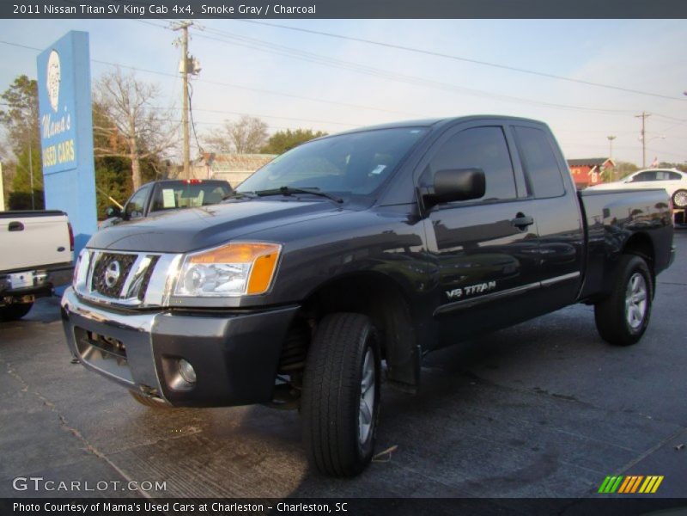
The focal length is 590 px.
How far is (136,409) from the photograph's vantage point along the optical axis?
394cm

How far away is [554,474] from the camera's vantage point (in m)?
2.90

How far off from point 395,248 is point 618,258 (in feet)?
9.25

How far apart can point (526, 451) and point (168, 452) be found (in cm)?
196

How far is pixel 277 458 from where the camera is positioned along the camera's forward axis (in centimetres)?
315

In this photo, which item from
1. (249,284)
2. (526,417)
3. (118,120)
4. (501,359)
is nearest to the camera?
(249,284)

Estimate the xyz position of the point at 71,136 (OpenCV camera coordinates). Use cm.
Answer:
(-484, -216, 1045)

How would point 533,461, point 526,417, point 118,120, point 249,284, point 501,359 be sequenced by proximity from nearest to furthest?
point 249,284, point 533,461, point 526,417, point 501,359, point 118,120

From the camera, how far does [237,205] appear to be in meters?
3.41

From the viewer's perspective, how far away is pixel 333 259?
2.75 metres

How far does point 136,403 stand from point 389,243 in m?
2.22

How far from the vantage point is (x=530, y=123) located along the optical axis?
464 centimetres

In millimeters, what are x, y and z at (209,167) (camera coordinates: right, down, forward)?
(-10108, -6858, 44469)

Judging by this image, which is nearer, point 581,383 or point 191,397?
point 191,397

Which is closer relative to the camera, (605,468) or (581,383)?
(605,468)

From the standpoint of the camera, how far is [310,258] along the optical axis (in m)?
2.67

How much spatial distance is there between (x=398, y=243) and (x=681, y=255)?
435 inches

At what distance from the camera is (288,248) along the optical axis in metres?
2.61

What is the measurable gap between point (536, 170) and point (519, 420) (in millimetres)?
1881

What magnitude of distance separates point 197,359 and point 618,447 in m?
2.30

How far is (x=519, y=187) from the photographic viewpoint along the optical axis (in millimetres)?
4203

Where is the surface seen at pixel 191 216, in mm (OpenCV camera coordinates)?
(-803, -221, 3113)

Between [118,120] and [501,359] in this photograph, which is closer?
[501,359]
